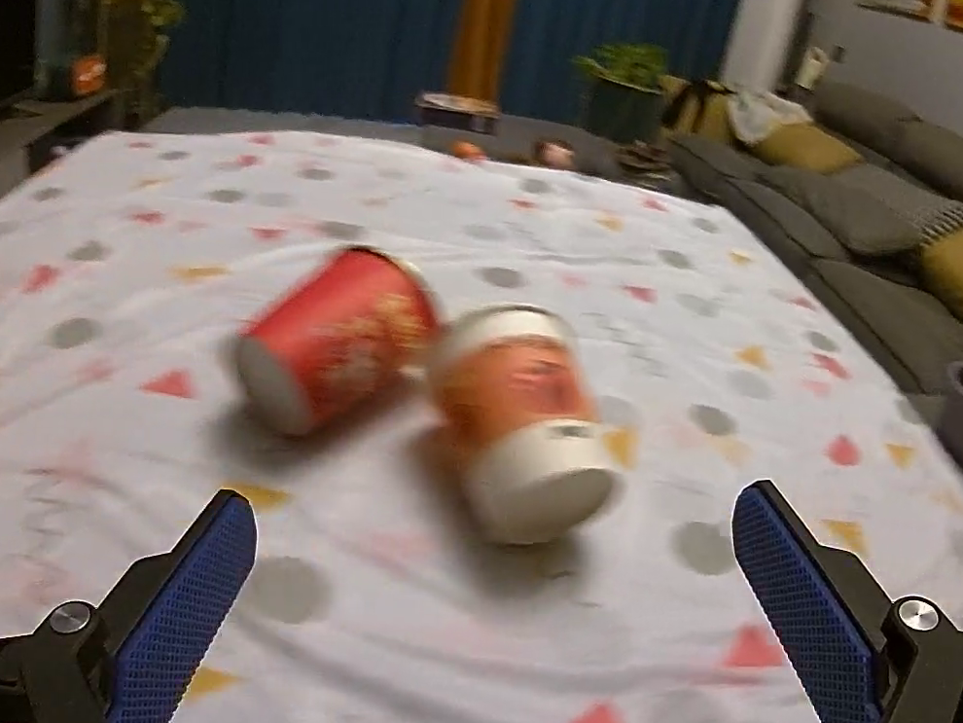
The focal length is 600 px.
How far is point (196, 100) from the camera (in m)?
2.887
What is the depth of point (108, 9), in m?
1.616
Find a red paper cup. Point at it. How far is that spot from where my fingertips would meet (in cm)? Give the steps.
Where the fingertips would meet: at (496, 486), depth ≈ 13.1 cm
Red paper cup: at (347, 328), depth ≈ 24.4 cm
Forward = object depth − fingertip depth = 24.4 − 13.1 = 11.3 cm
Right of the fingertips ≈ -6.2 cm
Down from the fingertips ≈ -3.6 cm
Straight-line distance = √(forward² + right² + down²) = √(11.3² + (-6.2)² + (-3.6)²) = 13.4 cm
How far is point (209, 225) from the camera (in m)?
0.404
